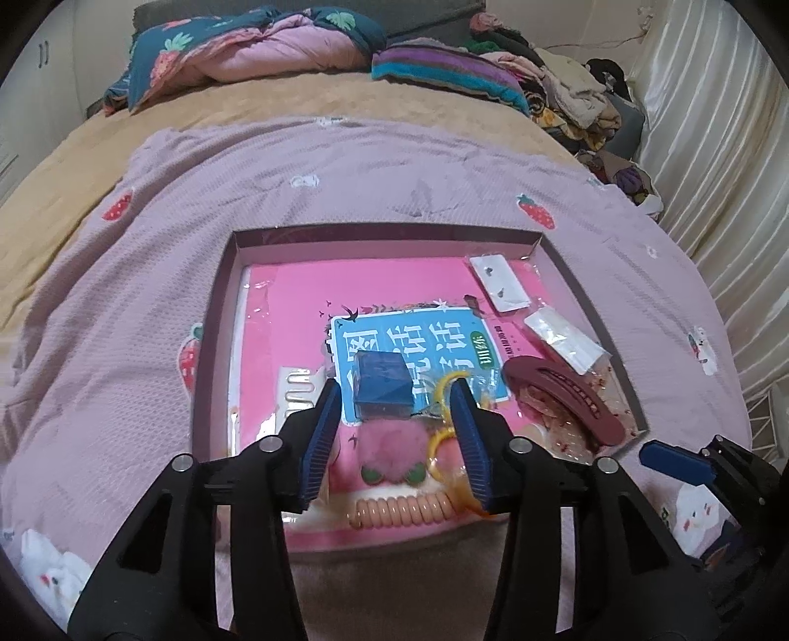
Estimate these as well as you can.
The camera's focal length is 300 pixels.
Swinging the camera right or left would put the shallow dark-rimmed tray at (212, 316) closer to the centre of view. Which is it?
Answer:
left
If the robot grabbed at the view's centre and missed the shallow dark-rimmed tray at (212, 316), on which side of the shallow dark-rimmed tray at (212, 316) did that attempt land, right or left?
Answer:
right
